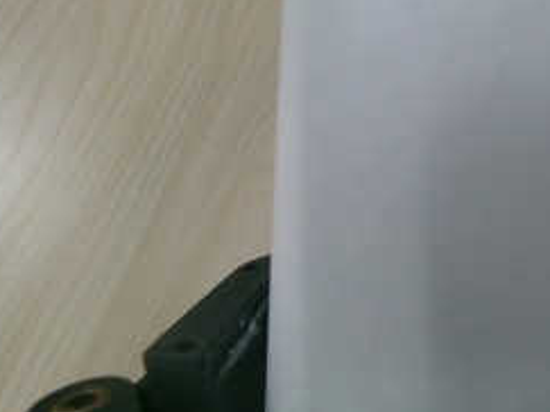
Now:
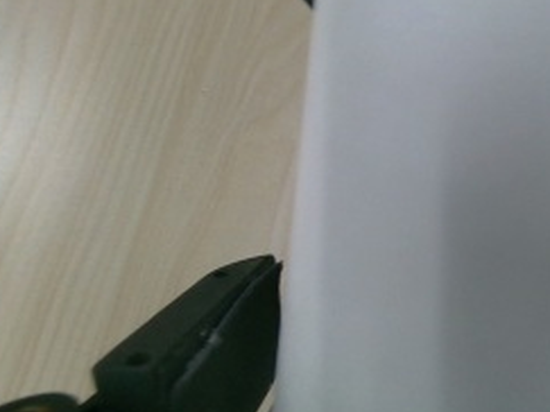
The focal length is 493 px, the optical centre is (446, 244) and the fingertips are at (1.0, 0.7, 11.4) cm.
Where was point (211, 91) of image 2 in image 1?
[217, 139]
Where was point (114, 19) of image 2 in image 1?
[132, 69]
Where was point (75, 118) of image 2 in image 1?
[82, 156]
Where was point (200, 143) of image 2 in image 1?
[201, 187]
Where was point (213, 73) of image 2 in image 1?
[221, 123]
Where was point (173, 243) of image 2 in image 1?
[163, 281]
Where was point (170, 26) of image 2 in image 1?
[185, 78]
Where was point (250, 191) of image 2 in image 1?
[245, 235]
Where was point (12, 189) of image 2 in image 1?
[7, 221]
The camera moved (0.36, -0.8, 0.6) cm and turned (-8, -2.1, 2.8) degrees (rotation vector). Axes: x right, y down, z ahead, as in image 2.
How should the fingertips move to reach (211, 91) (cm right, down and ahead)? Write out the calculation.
In image 1: (217, 139)
Lens distortion: small
Without the rotation = (217, 139) rotated by (8, 2.1, -2.8) degrees = (224, 78)
Disparity in x = 224 - 211 = 13 px
Pixels from centre = 224 - 446 = -222 px
Depth = (focal length * move right - pixels from centre * move ahead) / disparity = (493 * 0.36 - (-222) * 0.6) / 13 = (177.48 - (-133.2)) / 13 = 310.68 / 13 = 23.9 cm
Right of the camera = (x - centre x) * depth / focal length = (211 - 446) * 23.9 / 493 = -11.4 cm
Down from the camera = (y - centre y) * depth / focal length = (91 - 244) * 23.9 / 493 = -7.4 cm
Offset = (right, down, depth) - fingertips = (-11.4, -7.4, 23.9) - (1.0, 0.7, 11.4) = (-12.4, -8.1, 12.5) cm
Would the fingertips close on that exact spot? no
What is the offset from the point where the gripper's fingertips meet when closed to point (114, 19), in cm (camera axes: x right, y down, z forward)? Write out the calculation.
In image 1: (132, 69)
Lens distortion: small
Without the rotation = (132, 69) rotated by (8, 2.1, -2.8) degrees = (129, 8)
Disparity in x = 129 - 114 = 15 px
Pixels from centre = 129 - 446 = -317 px
Depth = (focal length * move right - pixels from centre * move ahead) / disparity = (493 * 0.36 - (-317) * 0.6) / 15 = (177.48 - (-190.2)) / 15 = 367.68 / 15 = 24.5 cm
Right of the camera ≈ -16.7 cm
Down from the camera ≈ -11.4 cm
Offset = (right, down, depth) - fingertips = (-16.7, -11.4, 24.5) - (1.0, 0.7, 11.4) = (-17.7, -12.1, 13.1) cm
Would the fingertips close on that exact spot? no
